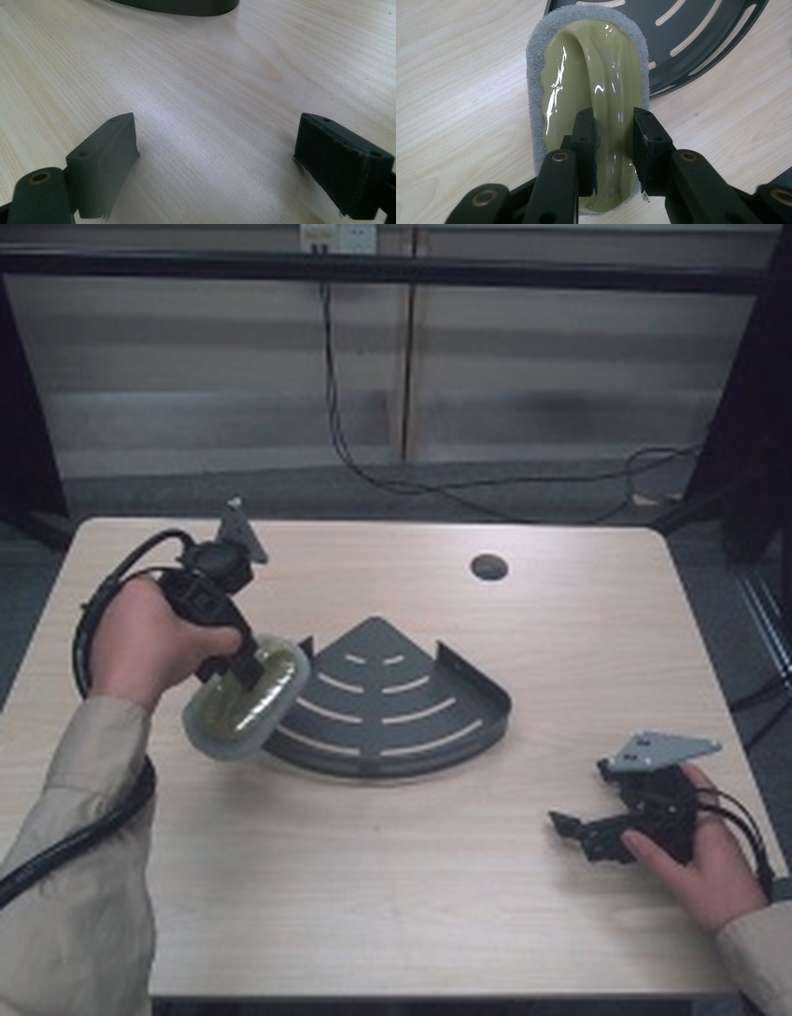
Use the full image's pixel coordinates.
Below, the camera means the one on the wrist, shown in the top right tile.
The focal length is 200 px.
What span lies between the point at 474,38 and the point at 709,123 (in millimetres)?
294

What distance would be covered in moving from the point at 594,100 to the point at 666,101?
0.18 m

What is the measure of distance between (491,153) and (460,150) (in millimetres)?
31

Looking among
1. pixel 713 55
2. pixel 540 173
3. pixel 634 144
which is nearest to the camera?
pixel 540 173

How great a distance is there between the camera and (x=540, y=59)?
104 mm

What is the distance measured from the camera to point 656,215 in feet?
0.88

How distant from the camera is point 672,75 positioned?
0.25 metres

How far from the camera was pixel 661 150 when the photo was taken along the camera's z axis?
7.5 centimetres

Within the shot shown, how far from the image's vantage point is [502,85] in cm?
21.7

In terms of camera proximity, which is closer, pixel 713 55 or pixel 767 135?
pixel 713 55

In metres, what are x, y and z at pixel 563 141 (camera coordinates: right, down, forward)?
(-0.013, 0.012, 0.086)

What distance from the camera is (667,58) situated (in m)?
0.24

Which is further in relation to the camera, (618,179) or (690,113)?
(690,113)

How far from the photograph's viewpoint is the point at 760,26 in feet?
0.86

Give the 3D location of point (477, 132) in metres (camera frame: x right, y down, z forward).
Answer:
(-0.125, 0.021, 0.217)

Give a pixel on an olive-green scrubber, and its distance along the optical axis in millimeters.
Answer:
(592,79), 90 millimeters

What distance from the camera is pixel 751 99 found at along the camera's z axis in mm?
272

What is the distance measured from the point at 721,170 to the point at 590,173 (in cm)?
27.2
